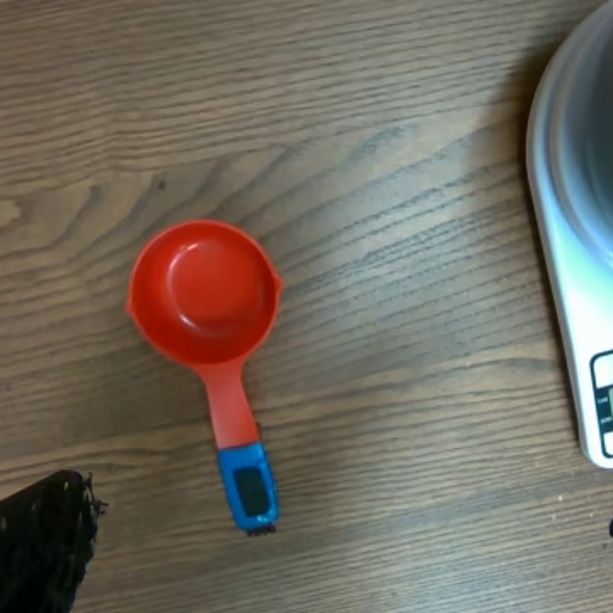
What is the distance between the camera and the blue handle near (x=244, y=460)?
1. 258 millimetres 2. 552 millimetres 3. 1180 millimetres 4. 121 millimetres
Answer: 1.
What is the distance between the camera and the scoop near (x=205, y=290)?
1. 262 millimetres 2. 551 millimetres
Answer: 1.
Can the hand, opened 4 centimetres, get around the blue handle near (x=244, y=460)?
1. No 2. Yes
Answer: 2.
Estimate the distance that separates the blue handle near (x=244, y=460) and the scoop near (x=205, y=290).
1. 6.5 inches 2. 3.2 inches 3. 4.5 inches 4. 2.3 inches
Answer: 2.
